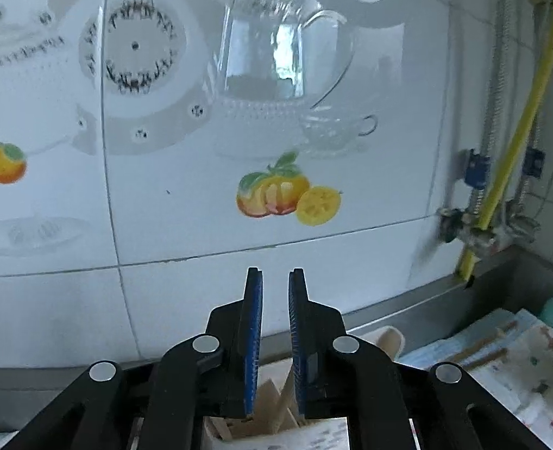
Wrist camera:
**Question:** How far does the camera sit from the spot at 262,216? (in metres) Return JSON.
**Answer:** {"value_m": 0.28}

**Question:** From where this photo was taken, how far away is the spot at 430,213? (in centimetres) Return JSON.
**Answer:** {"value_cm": 37}

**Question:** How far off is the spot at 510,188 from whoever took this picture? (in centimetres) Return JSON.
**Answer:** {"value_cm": 41}

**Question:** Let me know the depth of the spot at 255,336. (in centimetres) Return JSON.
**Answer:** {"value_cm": 9}

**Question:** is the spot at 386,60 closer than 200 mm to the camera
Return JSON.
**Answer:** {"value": false}

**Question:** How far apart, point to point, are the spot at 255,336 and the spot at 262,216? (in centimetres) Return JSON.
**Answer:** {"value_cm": 19}

